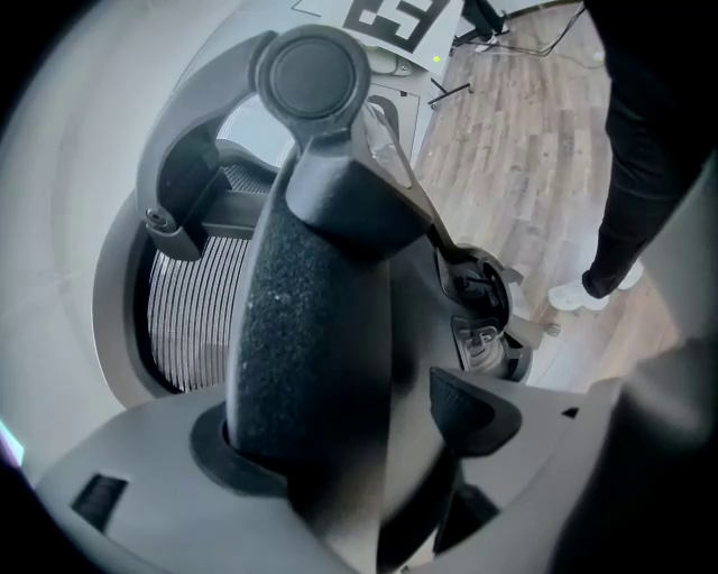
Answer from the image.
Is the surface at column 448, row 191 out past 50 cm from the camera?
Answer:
Yes
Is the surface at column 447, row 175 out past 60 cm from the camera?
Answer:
Yes
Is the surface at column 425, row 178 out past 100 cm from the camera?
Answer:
Yes
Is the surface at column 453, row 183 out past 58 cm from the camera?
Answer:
Yes
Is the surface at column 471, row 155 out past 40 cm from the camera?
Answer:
Yes
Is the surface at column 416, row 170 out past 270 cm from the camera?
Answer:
No
